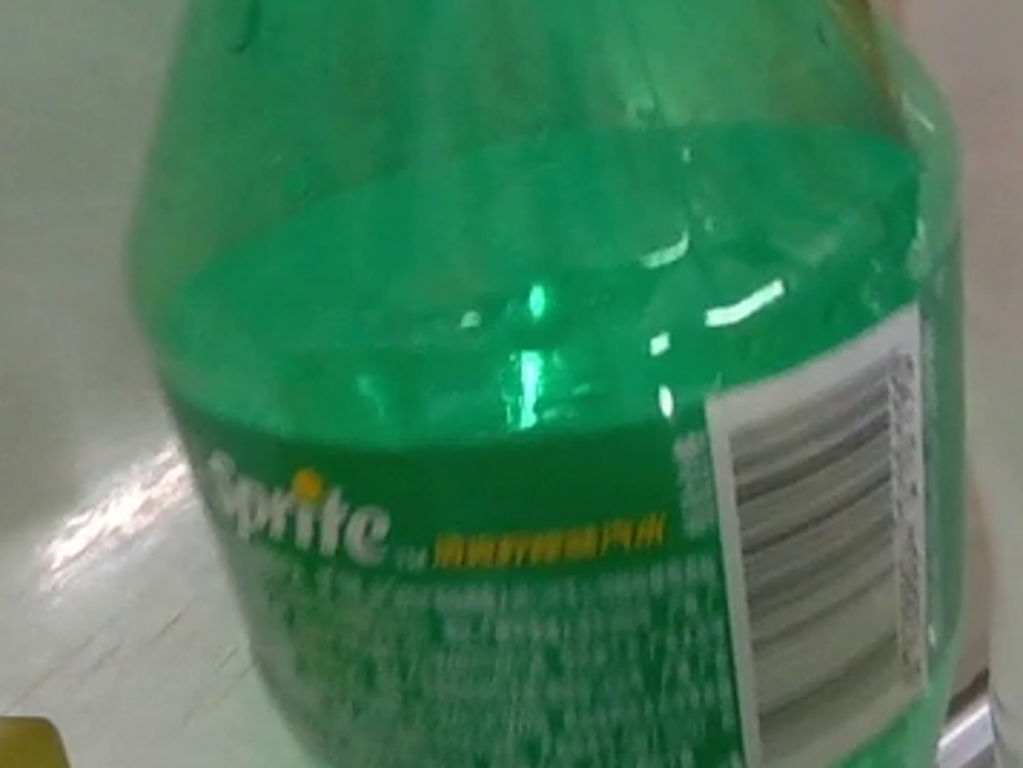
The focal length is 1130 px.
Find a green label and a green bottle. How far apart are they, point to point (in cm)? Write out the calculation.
Green label: pixel (494, 629), depth ≈ 6.7 cm
Green bottle: pixel (551, 293), depth ≈ 6.2 cm
Difference across the image ≈ 2.0 cm
Depth difference = 6.7 - 6.2 = 0.5 cm
Distance = sqrt(difference across the image^2 + depth difference^2) = sqrt(2.0^2 + 0.5^2) = 2.1 cm
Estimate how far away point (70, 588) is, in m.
0.117
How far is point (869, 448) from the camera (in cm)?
6.9
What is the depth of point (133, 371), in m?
0.111
